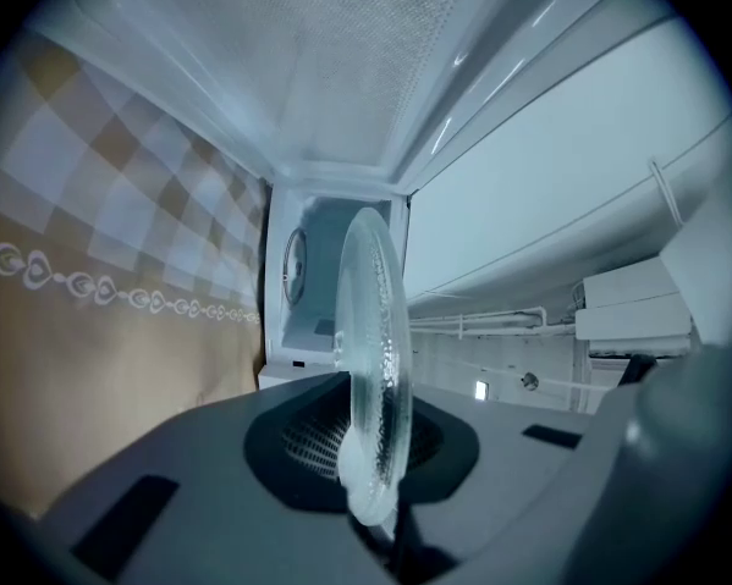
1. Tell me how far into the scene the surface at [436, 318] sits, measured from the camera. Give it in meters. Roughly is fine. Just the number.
3.39
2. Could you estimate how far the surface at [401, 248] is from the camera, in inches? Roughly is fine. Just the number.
12
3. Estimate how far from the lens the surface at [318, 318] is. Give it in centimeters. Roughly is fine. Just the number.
50
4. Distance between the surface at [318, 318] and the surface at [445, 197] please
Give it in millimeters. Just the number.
756
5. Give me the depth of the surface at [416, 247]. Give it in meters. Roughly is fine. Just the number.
1.29
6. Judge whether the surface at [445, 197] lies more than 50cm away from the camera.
yes
